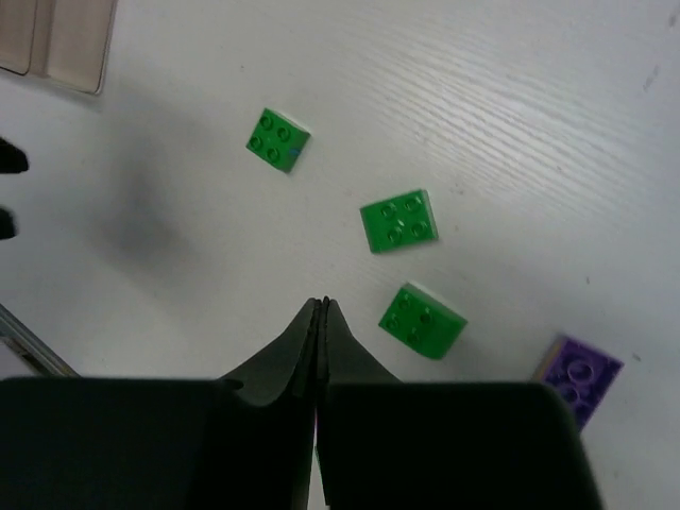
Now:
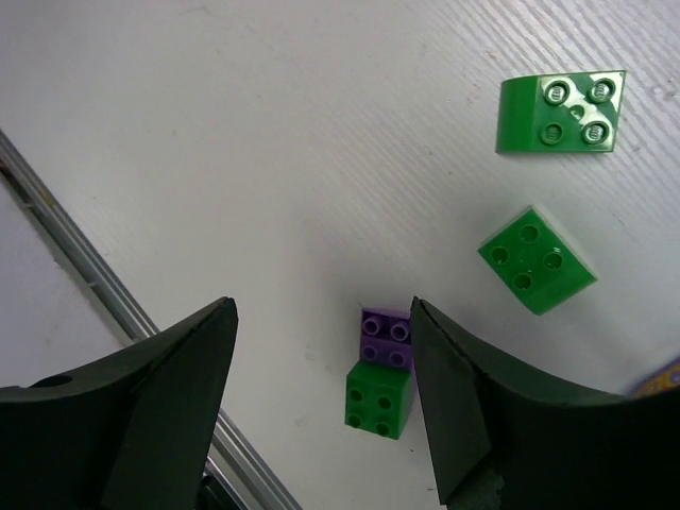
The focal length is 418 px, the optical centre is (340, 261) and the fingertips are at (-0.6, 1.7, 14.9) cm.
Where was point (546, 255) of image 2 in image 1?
[419, 315]
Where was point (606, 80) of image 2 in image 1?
[411, 198]
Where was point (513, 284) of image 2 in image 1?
[406, 340]
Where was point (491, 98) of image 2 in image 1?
[357, 220]
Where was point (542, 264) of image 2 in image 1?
[419, 322]
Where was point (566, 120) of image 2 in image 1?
[398, 226]
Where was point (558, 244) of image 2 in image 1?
[426, 305]
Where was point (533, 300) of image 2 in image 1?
[426, 349]
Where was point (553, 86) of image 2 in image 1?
[383, 208]
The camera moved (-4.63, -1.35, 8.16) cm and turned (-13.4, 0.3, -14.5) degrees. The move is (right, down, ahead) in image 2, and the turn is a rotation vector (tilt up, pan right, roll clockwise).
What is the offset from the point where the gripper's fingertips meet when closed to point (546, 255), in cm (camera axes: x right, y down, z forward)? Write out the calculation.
Same point in image 1: (419, 315)
Lens distortion: small
Without the rotation = (419, 315) rotated by (13.4, -0.3, 14.5) degrees = (413, 235)
Parallax in x = 413 - 546 = -133 px
Pixels from centre = 413 - 340 = 73 px
Depth = (focal length × move right - pixels from centre × move ahead) / parallax = (418 × (-4.63) - 73 × 8.16) / (-133) = (-1935.34 - 595.68) / (-133) = -2531.02 / (-133) = 19.0 cm
Right of the camera = (x - centre x) × depth / focal length = (546 - 340) × 19.0 / 418 = 9.4 cm
Down from the camera = (y - centre y) × depth / focal length = (255 - 261) × 19.0 / 418 = -0.3 cm
Offset = (right, down, depth) - fingertips = (9.4, -0.3, 19.0) - (-0.6, 1.7, 14.9) = (10.0, -2.0, 4.1) cm
If I closed now, would that point be between the fingertips? no
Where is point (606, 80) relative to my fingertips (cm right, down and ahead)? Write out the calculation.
Same point in image 1: (411, 198)
Lens distortion: small
Without the rotation = (411, 198) rotated by (13.4, -0.3, 14.5) degrees = (440, 115)
Parallax in x = 440 - 606 = -166 px
Pixels from centre = 440 - 340 = 100 px
Depth = (focal length × move right - pixels from centre × move ahead) / parallax = (418 × (-4.63) - 100 × 8.16) / (-166) = (-1935.34 - 816) / (-166) = -2751.34 / (-166) = 16.6 cm
Right of the camera ≈ 10.7 cm
Down from the camera ≈ -7.3 cm
Offset = (right, down, depth) - fingertips = (10.7, -7.3, 16.6) - (-0.6, 1.7, 14.9) = (11.3, -9.0, 1.7) cm
If I closed now, would that point be between the fingertips? no
